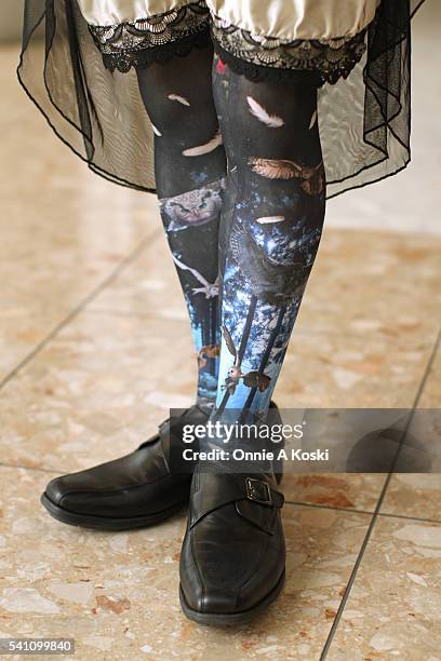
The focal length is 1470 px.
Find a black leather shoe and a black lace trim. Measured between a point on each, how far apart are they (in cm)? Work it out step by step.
Black leather shoe: pixel (125, 485), depth: about 159.9 cm
Black lace trim: pixel (285, 54), depth: about 134.4 cm
Offset across the image: about 45.3 cm
Depth offset = 159.9 - 134.4 = 25.5 cm
Total distance = sqrt(offset across the image^2 + depth offset^2) = sqrt(45.3^2 + 25.5^2) = 52.0 cm
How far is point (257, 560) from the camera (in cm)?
147.6
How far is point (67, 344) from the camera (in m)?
2.042
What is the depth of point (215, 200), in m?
1.560
